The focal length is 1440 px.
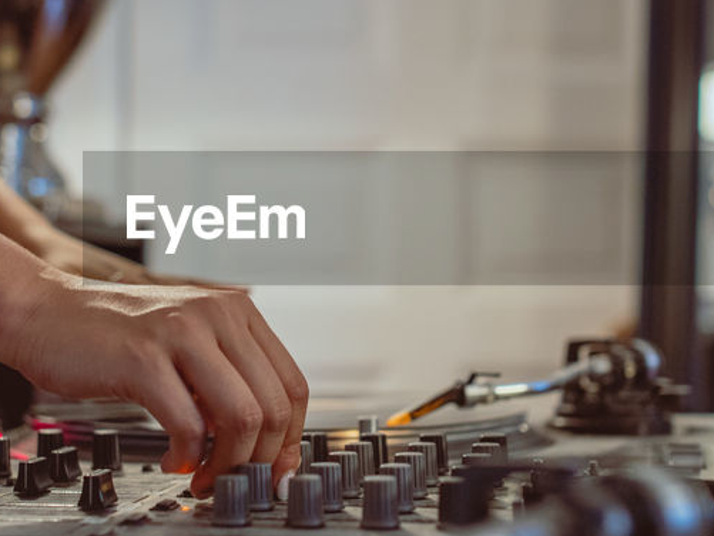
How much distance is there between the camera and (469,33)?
2.82 meters

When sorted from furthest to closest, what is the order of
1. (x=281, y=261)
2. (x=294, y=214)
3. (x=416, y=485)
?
(x=281, y=261), (x=294, y=214), (x=416, y=485)

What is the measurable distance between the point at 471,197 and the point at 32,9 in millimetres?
1168

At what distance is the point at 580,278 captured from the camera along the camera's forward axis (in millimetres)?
2843

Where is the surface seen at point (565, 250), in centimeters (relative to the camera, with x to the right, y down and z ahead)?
(41, -4, 285)

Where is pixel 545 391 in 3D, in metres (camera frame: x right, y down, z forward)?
(0.12, 0.08, 0.90)

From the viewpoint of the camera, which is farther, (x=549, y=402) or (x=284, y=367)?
(x=549, y=402)

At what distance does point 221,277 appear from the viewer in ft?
6.67

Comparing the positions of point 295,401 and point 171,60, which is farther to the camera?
point 171,60

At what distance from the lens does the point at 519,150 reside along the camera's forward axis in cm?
283

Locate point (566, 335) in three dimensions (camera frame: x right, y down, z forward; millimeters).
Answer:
(404, 130, 2780)

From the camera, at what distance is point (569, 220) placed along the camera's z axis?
2.84 meters

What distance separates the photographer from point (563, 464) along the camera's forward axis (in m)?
0.66

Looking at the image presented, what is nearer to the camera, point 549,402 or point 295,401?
point 295,401

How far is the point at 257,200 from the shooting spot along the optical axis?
1.96 m

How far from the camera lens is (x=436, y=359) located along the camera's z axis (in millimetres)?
2830

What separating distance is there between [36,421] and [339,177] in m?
2.00

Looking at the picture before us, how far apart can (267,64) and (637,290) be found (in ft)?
2.77

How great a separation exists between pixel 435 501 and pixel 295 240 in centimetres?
166

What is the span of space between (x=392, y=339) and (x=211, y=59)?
2.17ft

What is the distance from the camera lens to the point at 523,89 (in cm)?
283

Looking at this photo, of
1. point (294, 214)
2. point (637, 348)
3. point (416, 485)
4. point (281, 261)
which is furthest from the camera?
point (281, 261)

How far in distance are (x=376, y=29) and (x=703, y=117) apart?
25.7 inches
